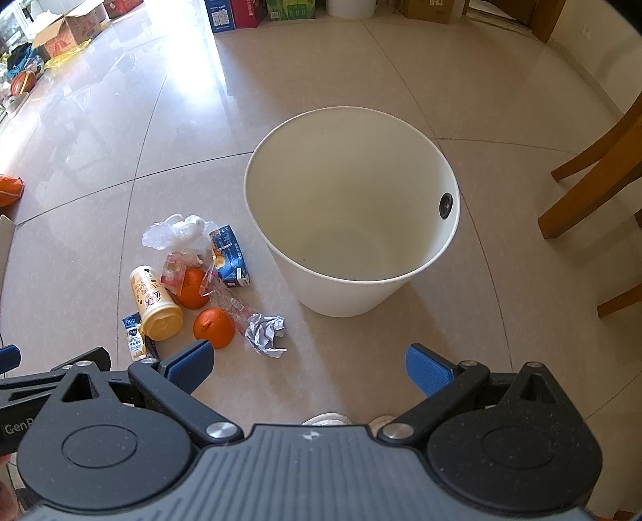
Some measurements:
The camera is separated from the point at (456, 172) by 0.586 m.
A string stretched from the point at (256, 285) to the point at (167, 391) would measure 0.401 m.
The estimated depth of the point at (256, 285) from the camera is 0.466 m.
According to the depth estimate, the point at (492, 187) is 0.580 m from the camera.
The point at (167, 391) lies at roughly 0.069 m from the camera.
